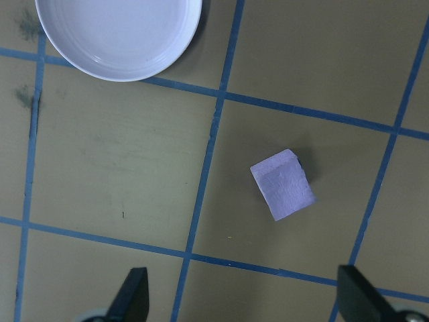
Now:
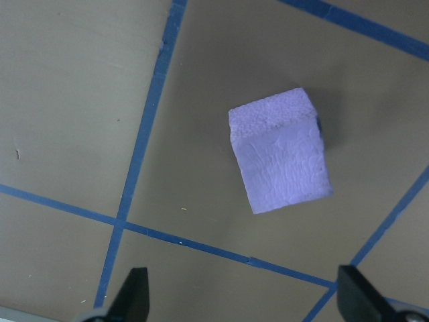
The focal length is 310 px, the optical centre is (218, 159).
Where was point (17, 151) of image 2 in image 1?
[123, 212]
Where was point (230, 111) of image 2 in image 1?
[251, 167]
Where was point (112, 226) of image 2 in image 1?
[182, 258]
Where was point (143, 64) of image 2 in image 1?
[200, 148]
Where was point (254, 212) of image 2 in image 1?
[275, 219]
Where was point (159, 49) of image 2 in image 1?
[208, 140]
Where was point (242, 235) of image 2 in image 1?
[270, 251]
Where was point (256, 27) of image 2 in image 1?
[258, 121]
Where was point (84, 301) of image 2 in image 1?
out of view
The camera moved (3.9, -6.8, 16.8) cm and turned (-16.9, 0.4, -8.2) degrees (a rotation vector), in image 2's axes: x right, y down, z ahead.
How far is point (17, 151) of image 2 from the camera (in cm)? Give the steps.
Same point in image 1: (123, 212)
Lens distortion: small
Corrected for the turn = (123, 212) rotated by (16.9, -0.4, 8.2) degrees = (121, 106)
Shift in x = 121 - 17 = 104 px
Pixels from centre = 121 - 218 = -97 px
Depth = (focal length · move right - pixels from centre · move ahead) / shift = (310 · 3.9 - (-97) · 16.8) / 104 = (1209 - (-1629.6)) / 104 = 2838.6 / 104 = 27.3 cm
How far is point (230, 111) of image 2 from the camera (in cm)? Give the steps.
Same point in image 1: (251, 167)
Lens distortion: small
Corrected for the turn = (251, 167) rotated by (16.9, -0.4, 8.2) degrees = (255, 79)
Shift in y = 79 - 111 = -32 px
Pixels from centre = 79 - 159 = -80 px
Depth = (focal length · move down - pixels from centre · move ahead) / shift = (310 · (-6.8) - (-80) · 16.8) / (-32) = (-2108 - (-1344)) / (-32) = -764 / (-32) = 23.9 cm
